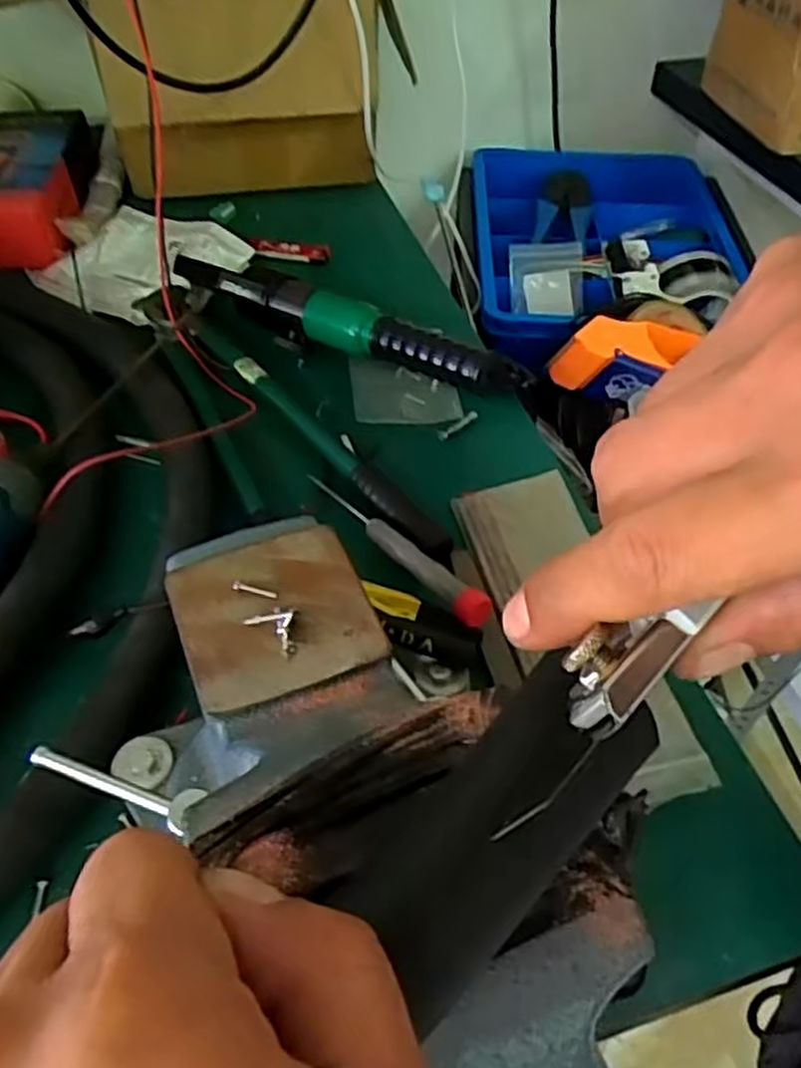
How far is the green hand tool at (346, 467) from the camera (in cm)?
55.3
